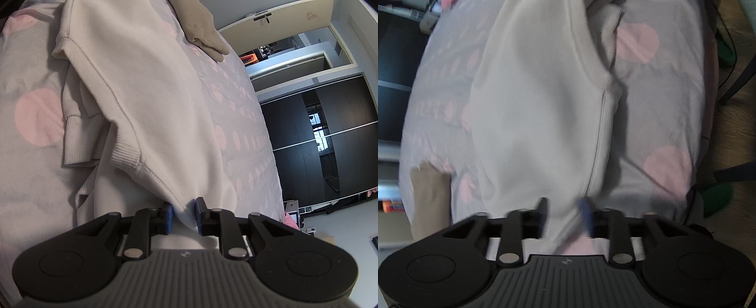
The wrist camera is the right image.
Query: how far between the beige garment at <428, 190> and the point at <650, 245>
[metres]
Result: 0.559
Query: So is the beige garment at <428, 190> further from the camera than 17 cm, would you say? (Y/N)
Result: Y
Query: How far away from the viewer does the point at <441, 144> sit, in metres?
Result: 0.530
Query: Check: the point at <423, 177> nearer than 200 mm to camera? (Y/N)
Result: N
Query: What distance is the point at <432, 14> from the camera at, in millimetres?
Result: 1233
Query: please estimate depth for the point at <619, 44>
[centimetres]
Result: 22.2
